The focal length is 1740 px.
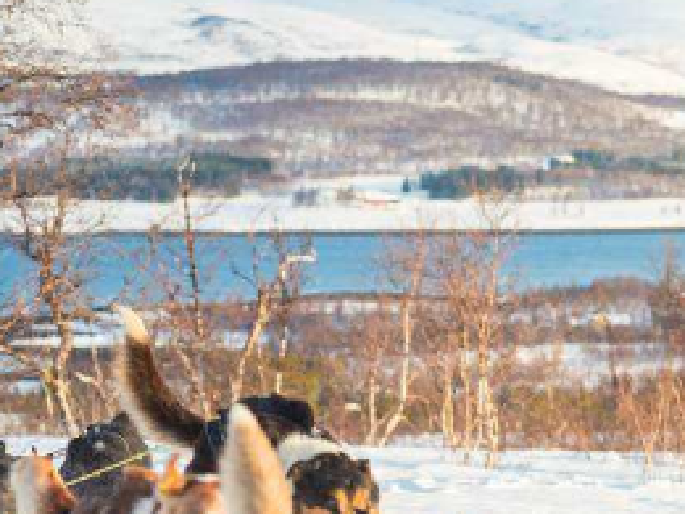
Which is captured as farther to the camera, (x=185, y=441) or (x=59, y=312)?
(x=59, y=312)

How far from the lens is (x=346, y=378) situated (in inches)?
984

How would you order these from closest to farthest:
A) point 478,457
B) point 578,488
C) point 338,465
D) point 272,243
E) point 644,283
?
point 338,465, point 578,488, point 478,457, point 272,243, point 644,283

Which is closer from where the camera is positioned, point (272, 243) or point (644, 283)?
point (272, 243)

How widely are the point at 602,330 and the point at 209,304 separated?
75.2 ft

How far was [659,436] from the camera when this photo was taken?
1797 centimetres

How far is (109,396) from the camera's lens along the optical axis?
15218 millimetres

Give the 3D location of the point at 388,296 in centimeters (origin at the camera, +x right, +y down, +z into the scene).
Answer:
(56, 48, 2120)

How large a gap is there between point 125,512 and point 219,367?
548 inches

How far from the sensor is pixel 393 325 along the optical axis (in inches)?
863

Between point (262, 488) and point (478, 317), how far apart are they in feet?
44.8

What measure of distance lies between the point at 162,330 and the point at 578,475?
6.07 metres

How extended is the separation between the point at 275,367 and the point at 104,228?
2.43 m

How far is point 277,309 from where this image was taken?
55.8 feet

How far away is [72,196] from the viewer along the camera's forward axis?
17418mm

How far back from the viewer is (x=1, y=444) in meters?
5.87

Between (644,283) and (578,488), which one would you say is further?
(644,283)

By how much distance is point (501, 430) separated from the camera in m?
23.7

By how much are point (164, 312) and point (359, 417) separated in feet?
25.5

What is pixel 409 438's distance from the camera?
24.0 metres

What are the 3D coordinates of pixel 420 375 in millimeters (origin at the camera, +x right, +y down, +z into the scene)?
(941, 1436, 21113)

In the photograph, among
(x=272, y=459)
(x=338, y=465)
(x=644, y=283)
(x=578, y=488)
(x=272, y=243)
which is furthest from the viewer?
(x=644, y=283)

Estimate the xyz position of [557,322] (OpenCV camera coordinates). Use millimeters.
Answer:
(4307, 1327, 35135)
